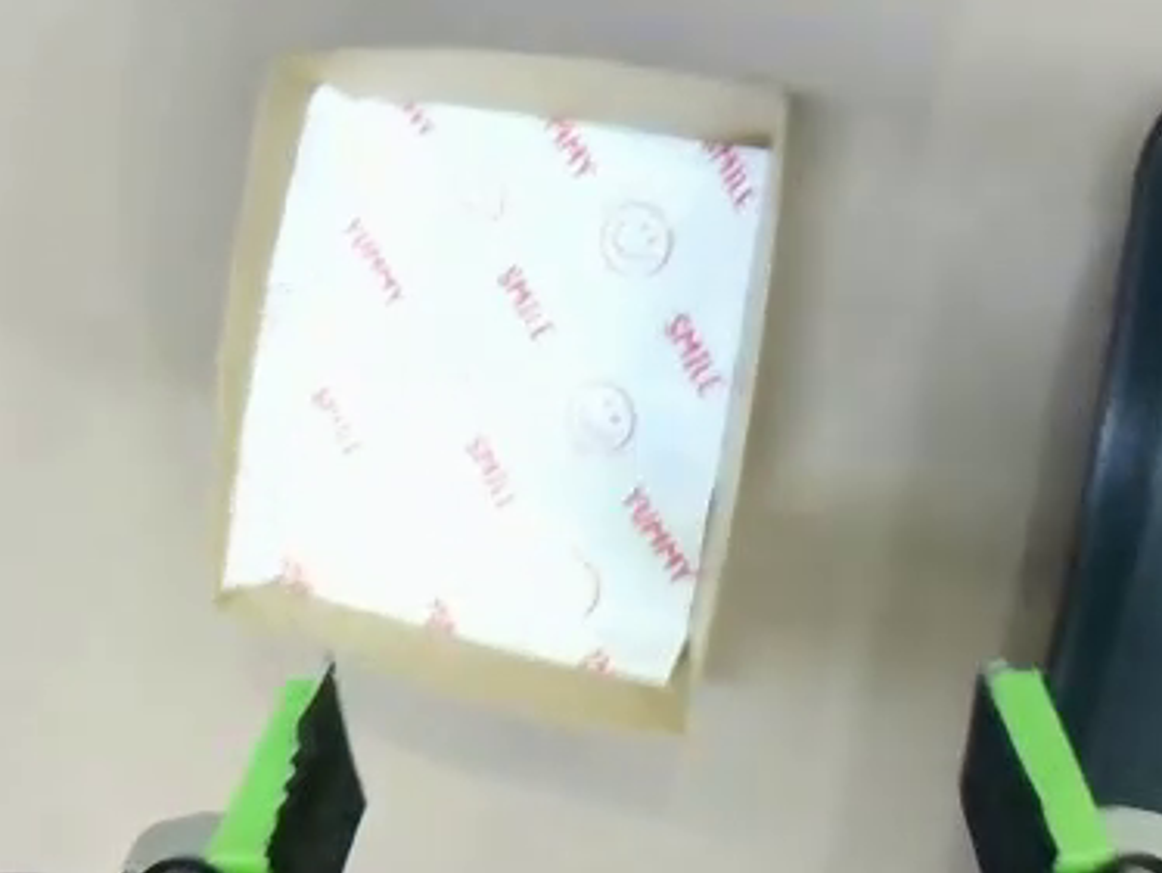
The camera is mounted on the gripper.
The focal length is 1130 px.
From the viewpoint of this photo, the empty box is 28 cm away.
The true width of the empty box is 13 cm.
